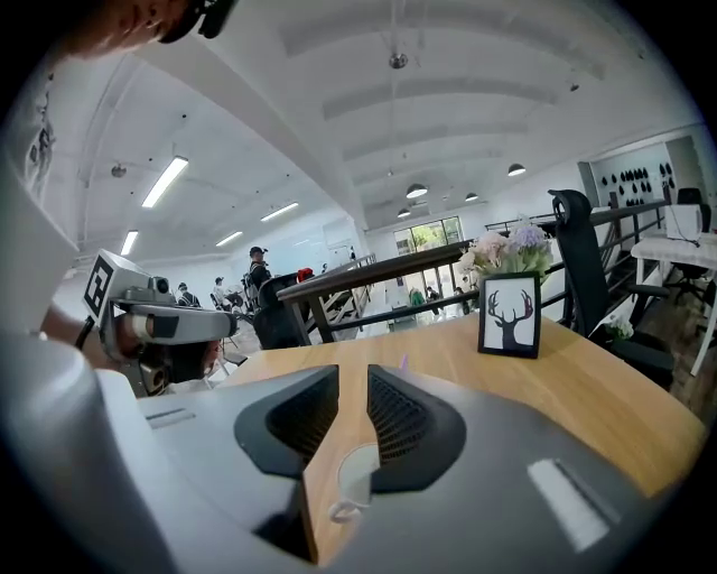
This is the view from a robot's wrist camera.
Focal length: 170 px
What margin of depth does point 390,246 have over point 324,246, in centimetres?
135cm
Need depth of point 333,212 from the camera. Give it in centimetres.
526cm
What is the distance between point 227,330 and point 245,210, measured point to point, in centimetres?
647cm
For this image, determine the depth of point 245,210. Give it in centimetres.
486cm
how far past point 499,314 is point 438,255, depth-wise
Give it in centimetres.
31cm
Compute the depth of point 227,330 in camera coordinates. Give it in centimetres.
14cm
